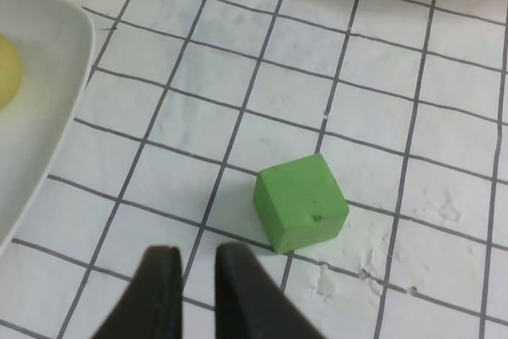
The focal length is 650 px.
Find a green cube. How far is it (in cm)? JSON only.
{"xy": [301, 204], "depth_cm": 30.8}
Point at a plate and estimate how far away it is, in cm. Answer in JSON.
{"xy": [40, 34], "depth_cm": 40.3}
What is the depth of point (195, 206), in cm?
34.6
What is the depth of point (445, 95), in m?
0.387
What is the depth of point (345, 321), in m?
0.311
